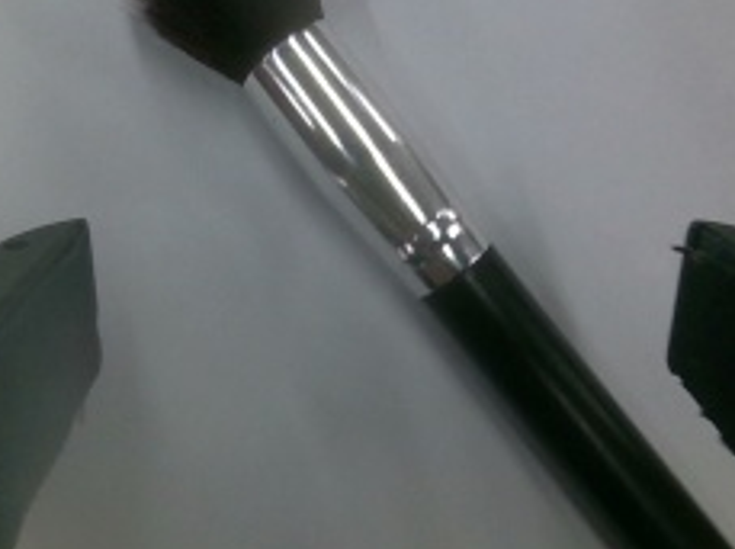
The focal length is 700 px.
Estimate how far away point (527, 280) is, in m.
0.137
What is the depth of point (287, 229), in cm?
13.8
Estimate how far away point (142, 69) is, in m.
0.139
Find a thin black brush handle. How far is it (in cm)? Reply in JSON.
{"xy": [653, 521], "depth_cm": 12.2}
